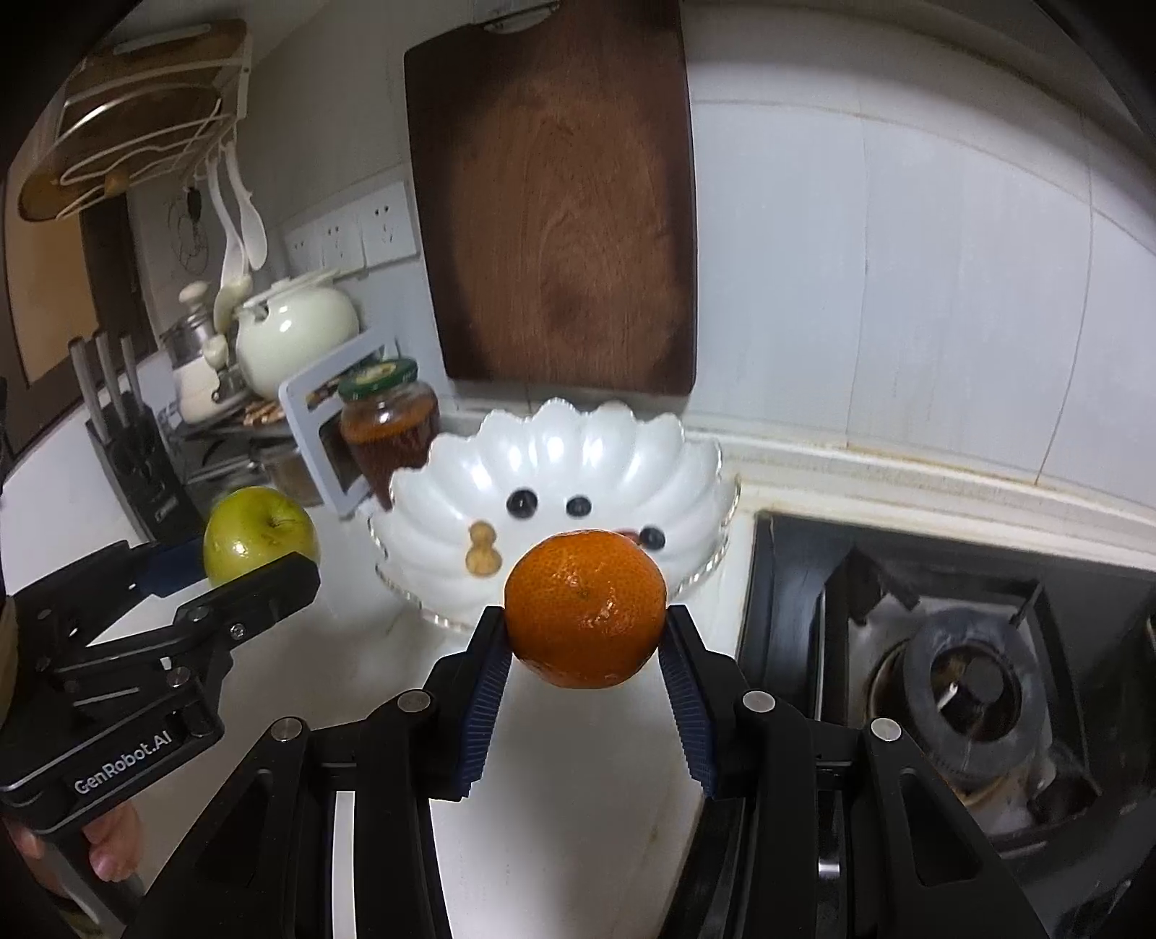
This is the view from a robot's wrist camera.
Does a push to the left in the image carry the apple toward or away from the orange at (587, 594)? Format: JSON -> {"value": "away from"}
Suppose a detector swapped the horizontal pixel positions of the orange at (587, 594) and the apple, with x growing rightward. Would the x-value it gives the orange at (587, 594) be too large or too small? Format: JSON -> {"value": "too small"}
